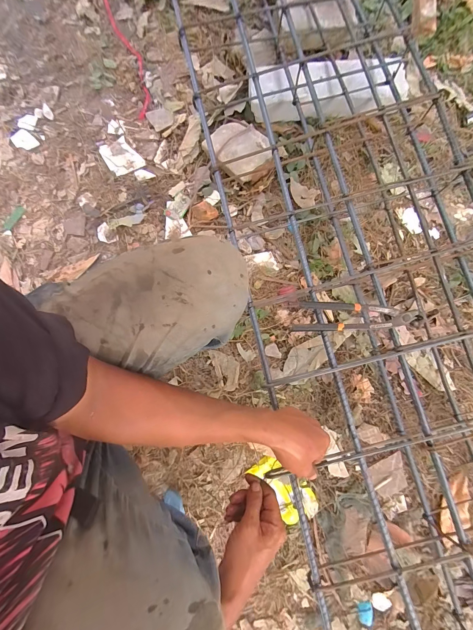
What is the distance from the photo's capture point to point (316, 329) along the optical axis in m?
0.461

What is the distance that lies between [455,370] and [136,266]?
72.5cm

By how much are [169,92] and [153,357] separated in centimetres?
78.8

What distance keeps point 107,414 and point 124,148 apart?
0.699 meters

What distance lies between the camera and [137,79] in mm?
743

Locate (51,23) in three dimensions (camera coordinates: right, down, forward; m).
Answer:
(-0.508, -0.803, 0.743)

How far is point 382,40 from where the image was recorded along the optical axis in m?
0.767

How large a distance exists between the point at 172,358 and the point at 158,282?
0.331ft

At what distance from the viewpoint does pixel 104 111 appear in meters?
0.732

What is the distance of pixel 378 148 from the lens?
0.704m

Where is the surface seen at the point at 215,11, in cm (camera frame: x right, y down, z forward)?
(-6.1, -86.2, 76.6)

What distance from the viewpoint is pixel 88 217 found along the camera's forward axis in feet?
2.220

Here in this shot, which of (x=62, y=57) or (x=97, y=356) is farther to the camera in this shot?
(x=62, y=57)

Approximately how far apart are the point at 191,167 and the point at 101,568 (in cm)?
77.8

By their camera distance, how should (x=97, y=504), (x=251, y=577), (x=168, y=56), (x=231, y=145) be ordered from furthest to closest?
(x=168, y=56)
(x=231, y=145)
(x=251, y=577)
(x=97, y=504)

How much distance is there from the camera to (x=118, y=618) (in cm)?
21.7

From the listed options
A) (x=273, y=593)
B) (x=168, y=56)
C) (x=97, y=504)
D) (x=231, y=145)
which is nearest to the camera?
(x=97, y=504)

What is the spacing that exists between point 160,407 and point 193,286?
0.158 m

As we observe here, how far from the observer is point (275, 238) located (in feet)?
2.250

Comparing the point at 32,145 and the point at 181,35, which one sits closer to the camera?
the point at 181,35

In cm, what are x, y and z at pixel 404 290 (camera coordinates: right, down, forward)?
(41.3, -6.0, 66.4)

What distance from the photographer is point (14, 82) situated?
0.729m

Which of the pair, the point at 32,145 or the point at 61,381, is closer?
the point at 61,381
